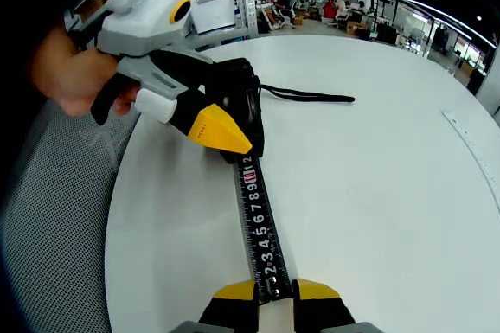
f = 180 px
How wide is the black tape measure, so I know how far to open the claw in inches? 0.9
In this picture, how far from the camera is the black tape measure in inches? 4.5
